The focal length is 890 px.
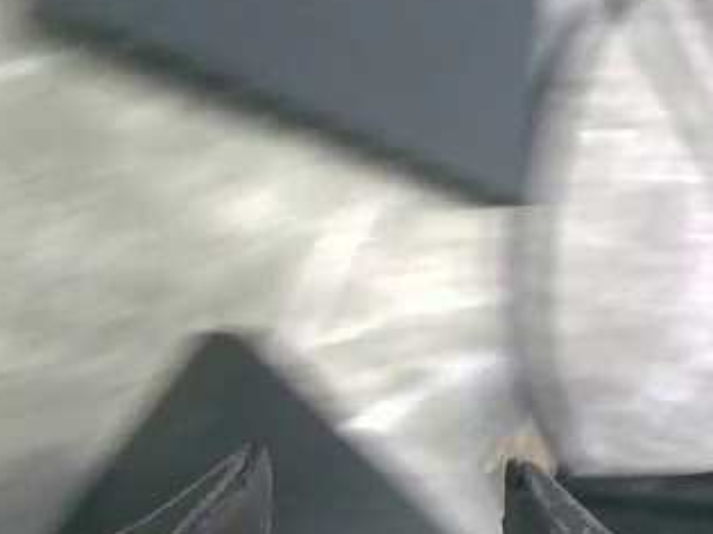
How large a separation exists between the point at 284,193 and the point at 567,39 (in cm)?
15.1

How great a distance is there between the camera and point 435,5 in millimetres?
264

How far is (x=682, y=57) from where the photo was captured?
407 mm

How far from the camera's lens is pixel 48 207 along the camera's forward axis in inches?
8.43

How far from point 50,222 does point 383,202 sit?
106 millimetres

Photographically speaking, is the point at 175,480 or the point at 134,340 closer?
the point at 175,480

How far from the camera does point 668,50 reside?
1.309 feet

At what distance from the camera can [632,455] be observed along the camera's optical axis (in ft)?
1.24

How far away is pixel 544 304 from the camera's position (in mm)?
338

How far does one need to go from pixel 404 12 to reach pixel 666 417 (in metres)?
0.24

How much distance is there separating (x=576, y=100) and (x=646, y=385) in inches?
5.13

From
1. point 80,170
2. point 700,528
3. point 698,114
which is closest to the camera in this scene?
point 700,528

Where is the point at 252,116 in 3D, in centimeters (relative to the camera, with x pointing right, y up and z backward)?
(-2.8, 4.1, -25.2)

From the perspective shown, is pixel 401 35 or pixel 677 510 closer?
pixel 677 510

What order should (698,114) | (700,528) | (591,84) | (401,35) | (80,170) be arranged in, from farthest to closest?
(698,114) > (591,84) > (401,35) > (80,170) > (700,528)

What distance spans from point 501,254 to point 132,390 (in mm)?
149

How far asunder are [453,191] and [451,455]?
92 mm

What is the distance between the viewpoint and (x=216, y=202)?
244mm

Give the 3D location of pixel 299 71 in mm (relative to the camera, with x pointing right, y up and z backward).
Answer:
(-14, 49, -232)

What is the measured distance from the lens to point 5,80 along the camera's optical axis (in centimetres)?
20.9

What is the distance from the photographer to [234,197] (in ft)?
0.81

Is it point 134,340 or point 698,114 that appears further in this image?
point 698,114

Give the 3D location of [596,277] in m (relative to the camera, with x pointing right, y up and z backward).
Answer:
(0.099, -0.004, -0.361)
